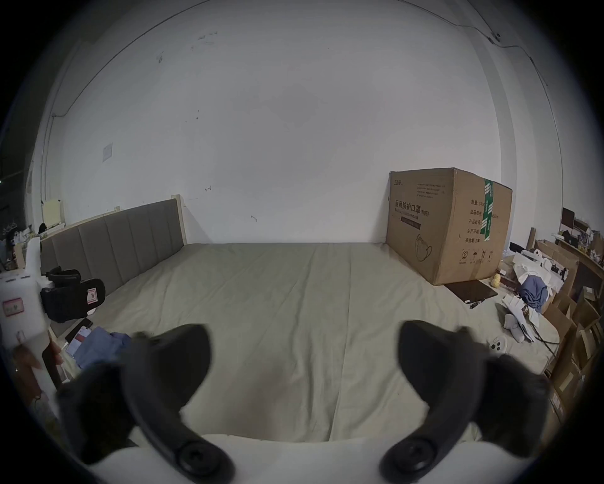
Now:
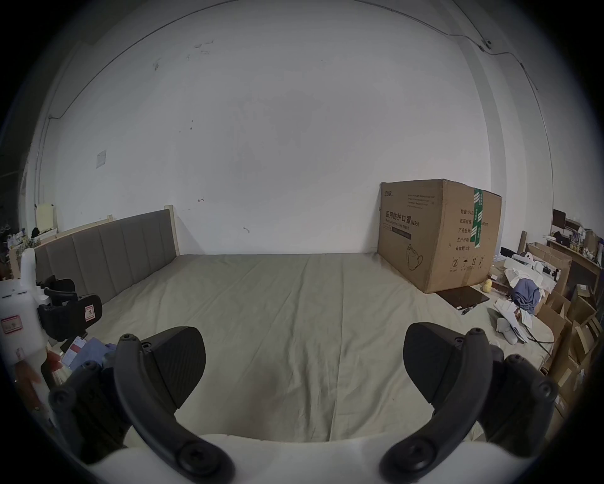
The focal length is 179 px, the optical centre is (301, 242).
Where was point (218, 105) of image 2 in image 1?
[223, 95]
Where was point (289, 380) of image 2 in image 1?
[293, 369]
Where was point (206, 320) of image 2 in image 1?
[211, 308]
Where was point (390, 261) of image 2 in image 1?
[399, 251]
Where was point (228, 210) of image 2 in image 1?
[235, 198]
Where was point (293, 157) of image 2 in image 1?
[300, 145]
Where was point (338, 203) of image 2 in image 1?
[347, 191]
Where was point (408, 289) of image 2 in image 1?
[416, 280]
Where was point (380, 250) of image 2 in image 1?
[389, 240]
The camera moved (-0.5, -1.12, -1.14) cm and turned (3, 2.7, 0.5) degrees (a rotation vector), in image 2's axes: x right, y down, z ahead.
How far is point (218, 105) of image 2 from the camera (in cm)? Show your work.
Match in image 1: (223, 95)
Lens distortion: too large to triangulate
Depth ≈ 93.7 cm
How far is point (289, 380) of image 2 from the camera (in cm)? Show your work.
Match in image 1: (293, 369)
Lens distortion: too large to triangulate
Depth ≈ 32.7 cm
